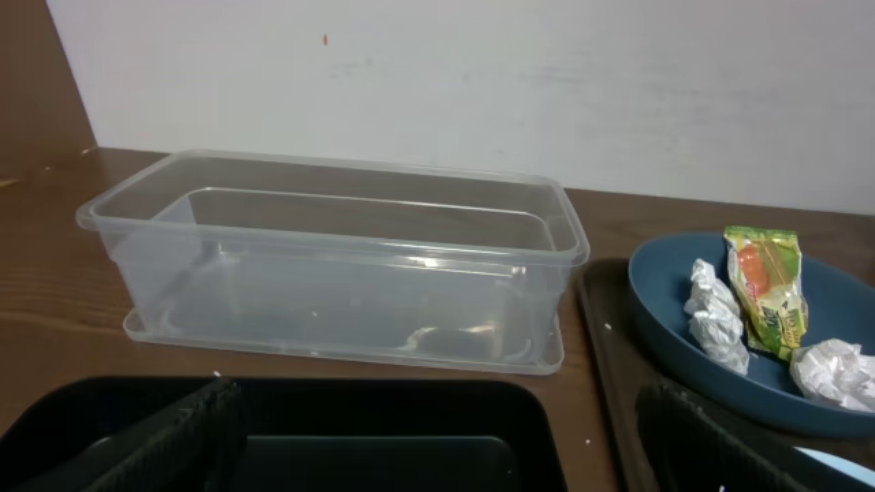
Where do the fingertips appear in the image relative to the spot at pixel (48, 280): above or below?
In the image, the fingertips are below the spot at pixel (48, 280).
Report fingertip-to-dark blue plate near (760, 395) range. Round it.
From the end effector fingertips to the dark blue plate it is 26 cm.
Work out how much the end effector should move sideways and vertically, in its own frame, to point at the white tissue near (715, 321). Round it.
Aligning the claw with the white tissue near (715, 321) in the gripper's frame takes 20 cm right and 11 cm down.
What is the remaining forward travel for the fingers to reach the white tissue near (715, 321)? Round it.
Measured along the approach axis, the fingertips are short of the white tissue near (715, 321) by 19 cm.
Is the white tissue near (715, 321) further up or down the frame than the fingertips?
The white tissue near (715, 321) is further up in the frame.
